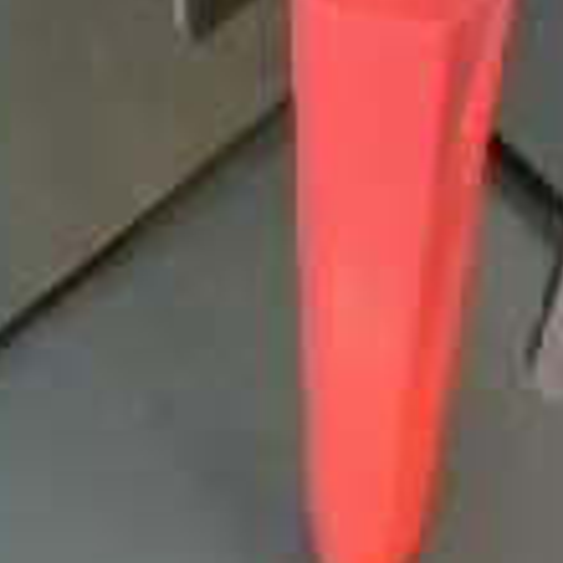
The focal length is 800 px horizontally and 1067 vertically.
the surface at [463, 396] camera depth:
0.250 m
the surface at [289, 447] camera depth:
0.246 m
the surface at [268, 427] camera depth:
0.249 m
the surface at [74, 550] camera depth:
0.233 m
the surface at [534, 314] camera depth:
0.264 m
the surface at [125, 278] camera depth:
0.278 m
